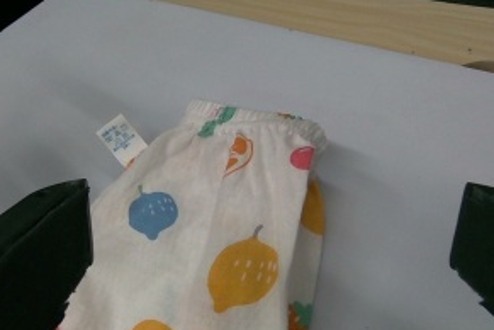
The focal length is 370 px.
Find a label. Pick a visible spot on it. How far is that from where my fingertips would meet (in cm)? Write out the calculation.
Where the fingertips would meet: pixel (262, 184), depth ≈ 11.2 cm
Label: pixel (123, 140), depth ≈ 24.6 cm
Ahead = object depth - fingertip depth = 24.6 - 11.2 = 13.4 cm
Right of the fingertips ≈ -8.3 cm
Down from the fingertips ≈ -2.2 cm
Distance = √(ahead² + right² + down²) = √(13.4² + (-8.3)² + (-2.2)²) = 15.9 cm
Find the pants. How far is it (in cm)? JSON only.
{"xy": [214, 240], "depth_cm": 17.3}
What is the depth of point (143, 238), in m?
0.202
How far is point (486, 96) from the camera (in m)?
0.214
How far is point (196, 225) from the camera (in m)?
0.198
